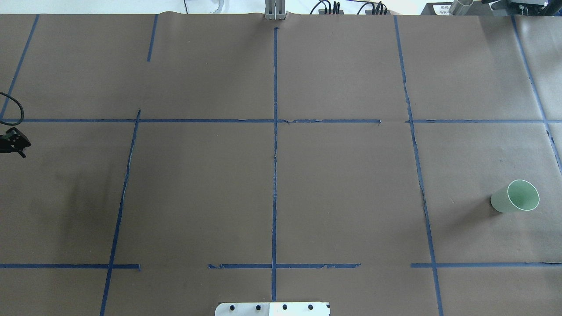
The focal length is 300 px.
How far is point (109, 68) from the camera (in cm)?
95.7
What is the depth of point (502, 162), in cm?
85.6
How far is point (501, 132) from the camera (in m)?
0.89
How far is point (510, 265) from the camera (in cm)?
76.3
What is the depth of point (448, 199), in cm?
81.9
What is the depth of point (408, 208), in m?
0.81
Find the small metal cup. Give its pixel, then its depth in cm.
(458, 8), 107.4 cm
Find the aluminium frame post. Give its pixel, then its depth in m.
(274, 9), 0.990 m
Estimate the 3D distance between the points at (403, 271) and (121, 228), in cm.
72.5
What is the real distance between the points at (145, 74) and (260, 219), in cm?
57.7
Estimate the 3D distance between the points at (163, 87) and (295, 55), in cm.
42.6
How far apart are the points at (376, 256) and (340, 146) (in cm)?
30.6
